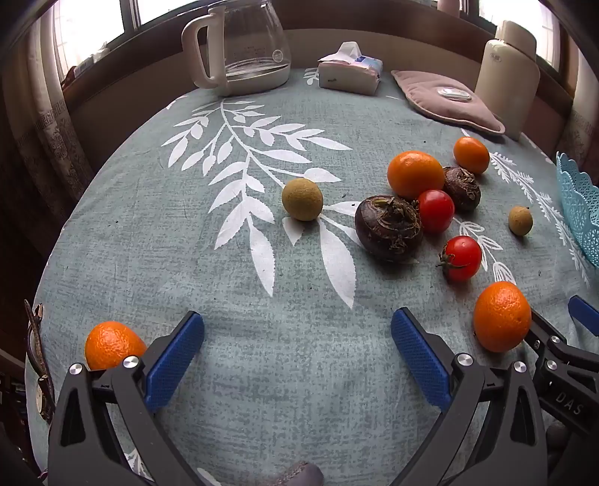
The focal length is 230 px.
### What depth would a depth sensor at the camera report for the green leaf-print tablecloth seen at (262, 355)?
Around 3.9 inches.

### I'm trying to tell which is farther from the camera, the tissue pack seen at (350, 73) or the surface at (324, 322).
The tissue pack seen at (350, 73).

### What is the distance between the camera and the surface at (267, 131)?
Around 8.7 inches.

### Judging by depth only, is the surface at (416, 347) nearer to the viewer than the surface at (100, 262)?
Yep.

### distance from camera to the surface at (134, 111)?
Around 18.7 inches.

